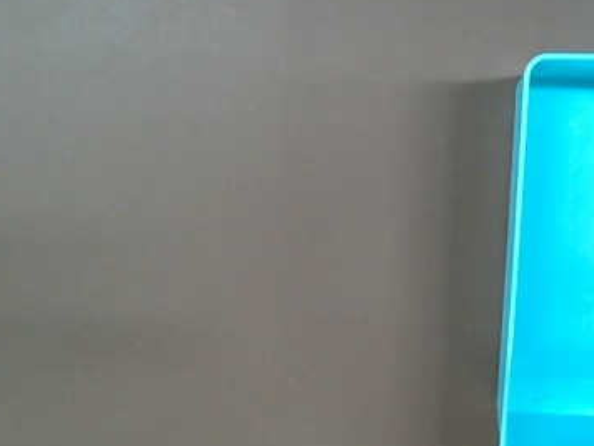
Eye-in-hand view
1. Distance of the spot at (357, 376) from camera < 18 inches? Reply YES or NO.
NO
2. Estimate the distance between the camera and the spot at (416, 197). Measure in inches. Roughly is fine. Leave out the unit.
22
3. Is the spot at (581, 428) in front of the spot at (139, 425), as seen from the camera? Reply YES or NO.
YES
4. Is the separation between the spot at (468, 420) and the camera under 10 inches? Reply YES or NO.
NO
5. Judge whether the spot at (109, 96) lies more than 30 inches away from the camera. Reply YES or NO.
NO
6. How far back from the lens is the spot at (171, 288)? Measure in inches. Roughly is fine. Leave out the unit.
24
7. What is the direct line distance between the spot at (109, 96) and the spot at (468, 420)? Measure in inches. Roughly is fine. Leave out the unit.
17
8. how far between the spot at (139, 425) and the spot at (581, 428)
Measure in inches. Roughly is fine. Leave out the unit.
16
